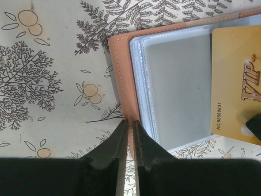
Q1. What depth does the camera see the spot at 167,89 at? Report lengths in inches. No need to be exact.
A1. That's 6 in.

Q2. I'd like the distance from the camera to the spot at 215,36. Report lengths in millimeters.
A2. That's 136 mm.

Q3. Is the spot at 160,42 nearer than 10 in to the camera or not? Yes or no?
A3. Yes

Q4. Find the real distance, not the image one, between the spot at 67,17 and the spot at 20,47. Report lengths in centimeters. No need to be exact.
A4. Best guess: 4 cm.

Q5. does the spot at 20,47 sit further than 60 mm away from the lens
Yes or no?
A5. Yes

